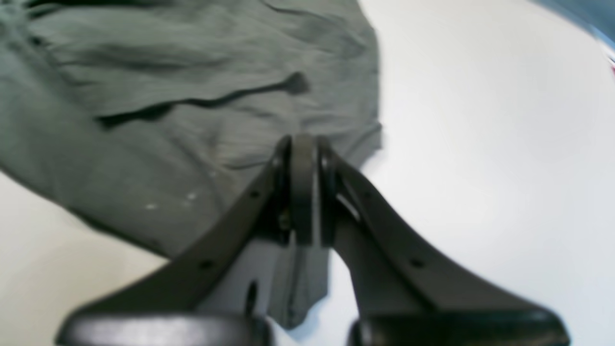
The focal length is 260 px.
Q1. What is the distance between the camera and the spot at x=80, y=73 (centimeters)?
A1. Approx. 21.9 cm

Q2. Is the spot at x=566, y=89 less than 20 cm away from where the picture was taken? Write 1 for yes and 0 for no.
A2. 0

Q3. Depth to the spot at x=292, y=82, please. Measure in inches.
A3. Approx. 10.3 in

